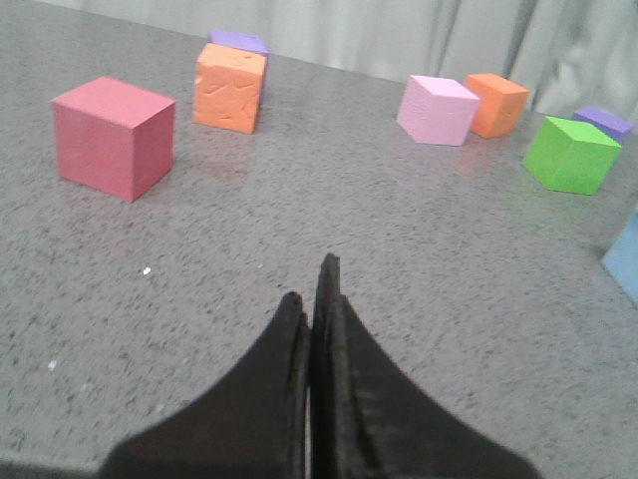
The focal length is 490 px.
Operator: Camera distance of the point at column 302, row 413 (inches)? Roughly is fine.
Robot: Somewhere near 3 inches.
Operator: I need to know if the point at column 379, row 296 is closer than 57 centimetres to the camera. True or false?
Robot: true
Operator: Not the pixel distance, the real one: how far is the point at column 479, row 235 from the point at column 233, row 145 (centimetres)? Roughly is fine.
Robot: approx 24 centimetres
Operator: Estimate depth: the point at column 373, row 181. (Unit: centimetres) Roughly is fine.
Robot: Roughly 47 centimetres from the viewpoint.
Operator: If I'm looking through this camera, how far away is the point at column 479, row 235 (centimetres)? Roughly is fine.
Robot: Roughly 43 centimetres.
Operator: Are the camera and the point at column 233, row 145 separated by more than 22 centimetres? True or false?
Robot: true
